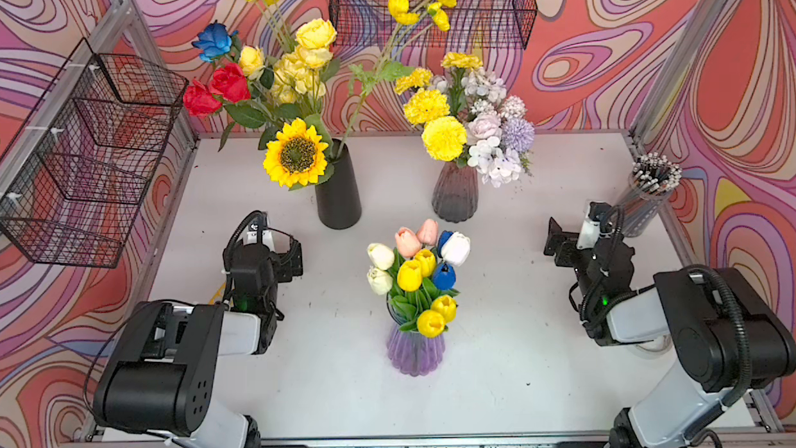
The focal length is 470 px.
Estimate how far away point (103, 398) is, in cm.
44.6
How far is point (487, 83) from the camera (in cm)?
86.4
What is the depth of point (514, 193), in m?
1.109
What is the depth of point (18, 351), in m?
0.701
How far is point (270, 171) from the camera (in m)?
0.661
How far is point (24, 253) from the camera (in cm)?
67.3
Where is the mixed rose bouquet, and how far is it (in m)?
(285, 72), 0.764 m
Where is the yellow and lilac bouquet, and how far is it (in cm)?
(462, 109), 91.9 cm
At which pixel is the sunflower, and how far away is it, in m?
(297, 155), 0.669 m
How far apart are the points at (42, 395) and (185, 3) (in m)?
0.757
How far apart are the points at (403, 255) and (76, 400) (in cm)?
64.3
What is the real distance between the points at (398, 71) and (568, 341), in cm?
59.2
